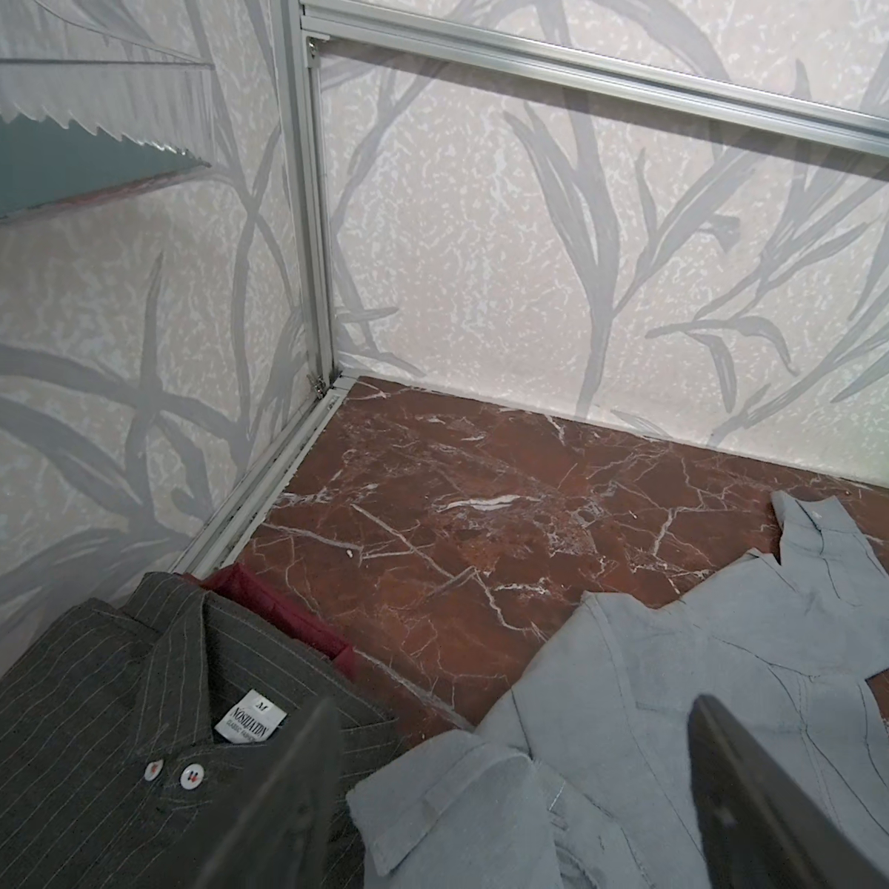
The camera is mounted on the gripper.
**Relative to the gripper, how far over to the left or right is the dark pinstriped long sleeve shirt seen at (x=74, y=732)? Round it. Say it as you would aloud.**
left: ten inches

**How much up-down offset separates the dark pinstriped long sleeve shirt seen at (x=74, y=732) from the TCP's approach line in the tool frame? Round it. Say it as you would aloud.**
down: seven inches

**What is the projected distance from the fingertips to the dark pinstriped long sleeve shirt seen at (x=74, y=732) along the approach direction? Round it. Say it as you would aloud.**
five inches

